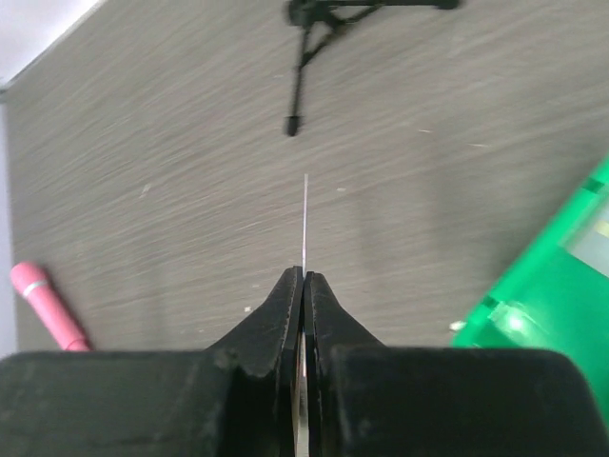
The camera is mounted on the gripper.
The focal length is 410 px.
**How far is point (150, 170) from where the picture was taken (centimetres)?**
Estimated at 57.1 centimetres.

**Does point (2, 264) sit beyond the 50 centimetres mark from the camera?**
Yes.

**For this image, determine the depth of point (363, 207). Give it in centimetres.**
It's 39.1 centimetres away.

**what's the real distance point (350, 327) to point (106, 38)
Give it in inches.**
They're about 28.4 inches apart.

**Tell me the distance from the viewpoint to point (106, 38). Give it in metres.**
I'd estimate 0.649 metres.

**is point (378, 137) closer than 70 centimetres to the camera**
Yes.

